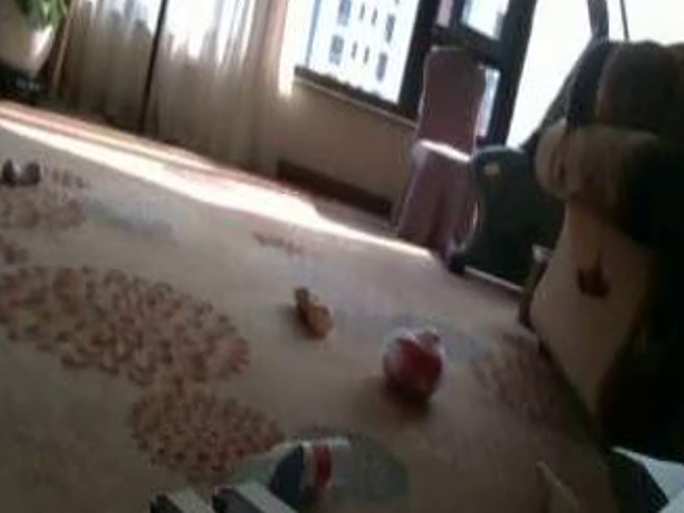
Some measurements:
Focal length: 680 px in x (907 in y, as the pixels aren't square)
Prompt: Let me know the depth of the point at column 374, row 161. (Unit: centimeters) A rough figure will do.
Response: 422 centimeters

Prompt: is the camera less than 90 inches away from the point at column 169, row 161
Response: no

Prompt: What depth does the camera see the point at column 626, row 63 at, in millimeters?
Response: 2187 millimeters

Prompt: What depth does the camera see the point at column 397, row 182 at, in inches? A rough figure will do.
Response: 166 inches

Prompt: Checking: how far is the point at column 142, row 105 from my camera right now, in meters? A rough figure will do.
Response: 4.12 meters

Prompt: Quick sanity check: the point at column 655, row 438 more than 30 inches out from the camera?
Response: yes

